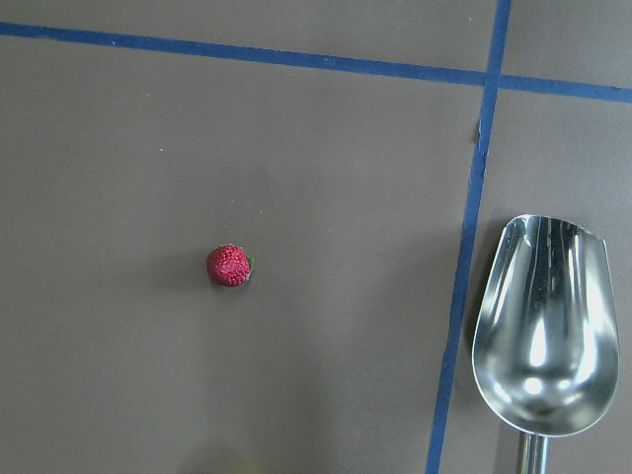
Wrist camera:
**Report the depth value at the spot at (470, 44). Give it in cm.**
32.9 centimeters

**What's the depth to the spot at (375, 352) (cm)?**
34.7 centimeters

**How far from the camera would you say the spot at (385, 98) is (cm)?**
33.5 centimeters

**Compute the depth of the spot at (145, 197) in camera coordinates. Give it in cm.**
35.2 centimeters

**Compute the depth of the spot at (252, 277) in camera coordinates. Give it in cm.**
35.0 centimeters

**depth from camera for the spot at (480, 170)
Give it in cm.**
33.4 centimeters

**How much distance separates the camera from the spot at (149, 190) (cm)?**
35.1 centimeters

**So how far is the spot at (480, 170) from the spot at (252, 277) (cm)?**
18.8 centimeters

